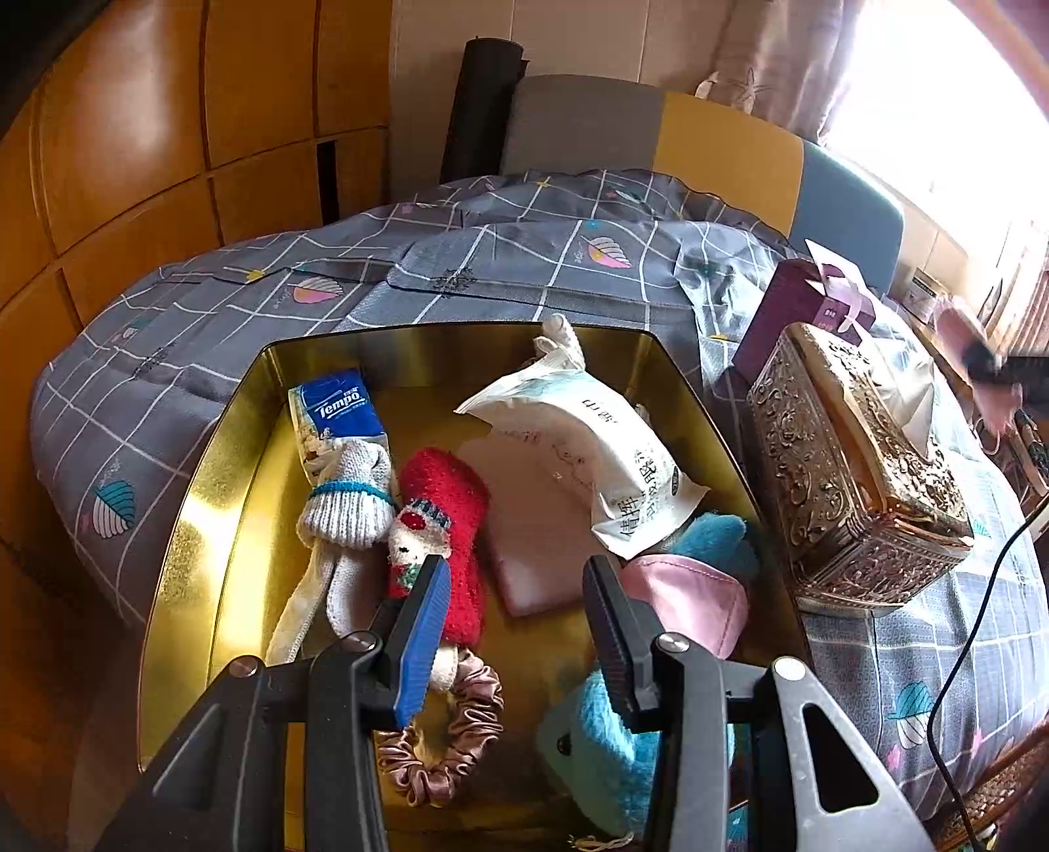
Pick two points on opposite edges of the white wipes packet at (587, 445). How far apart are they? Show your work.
True size ≈ 5.3 cm
Edge pixels: (557, 480), (627, 402)
Size in pixels = √((627 - 557)² + (480 - 402)²) = 105 px
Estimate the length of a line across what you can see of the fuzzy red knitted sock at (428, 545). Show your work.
True size ≈ 3.5 cm
Edge pixels: (389, 543), (473, 548)
Size in pixels = √((473 - 389)² + (548 - 543)²) = 84 px
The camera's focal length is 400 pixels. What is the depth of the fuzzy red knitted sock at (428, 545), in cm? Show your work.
Depth = focal length × true size / size in pixels = 400 × 3.5 / 84 = 16.7 cm
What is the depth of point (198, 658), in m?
0.14
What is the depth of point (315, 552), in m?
0.16
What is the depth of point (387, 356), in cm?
26.1
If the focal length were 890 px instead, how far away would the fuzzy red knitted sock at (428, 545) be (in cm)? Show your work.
Depth = focal length × true size / size in pixels = 890 × 3.5 / 84 = 37.1 cm
